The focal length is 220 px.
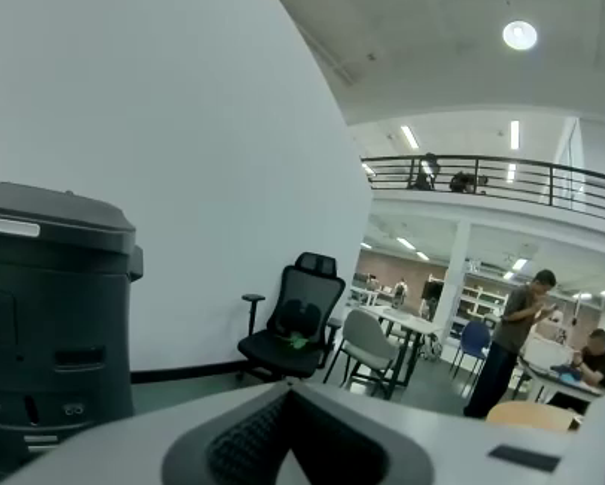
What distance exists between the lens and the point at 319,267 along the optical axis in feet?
5.816

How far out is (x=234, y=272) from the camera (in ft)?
4.855

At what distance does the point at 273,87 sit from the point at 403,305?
4113 mm

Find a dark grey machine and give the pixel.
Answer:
(33,311)

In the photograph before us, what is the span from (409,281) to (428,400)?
2736 millimetres

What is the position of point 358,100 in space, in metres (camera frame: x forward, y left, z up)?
(3.970, -1.061, 2.723)

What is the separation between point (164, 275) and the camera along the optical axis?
1.161 metres

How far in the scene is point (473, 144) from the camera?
348.5cm

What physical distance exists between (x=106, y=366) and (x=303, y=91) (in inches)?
78.51

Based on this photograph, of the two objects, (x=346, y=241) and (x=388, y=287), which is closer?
(x=346, y=241)

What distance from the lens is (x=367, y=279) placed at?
4522 millimetres

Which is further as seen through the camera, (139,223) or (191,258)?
(191,258)

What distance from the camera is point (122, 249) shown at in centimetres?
44.7

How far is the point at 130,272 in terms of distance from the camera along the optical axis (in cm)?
51.2

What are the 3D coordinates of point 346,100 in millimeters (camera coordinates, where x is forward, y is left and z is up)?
(4087, -857, 2785)

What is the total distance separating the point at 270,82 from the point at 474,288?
15.437ft

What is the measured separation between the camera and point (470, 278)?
155.91 inches

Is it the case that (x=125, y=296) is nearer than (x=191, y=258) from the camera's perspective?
Yes

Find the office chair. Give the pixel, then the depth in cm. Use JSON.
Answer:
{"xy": [294, 326], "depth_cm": 162.9}
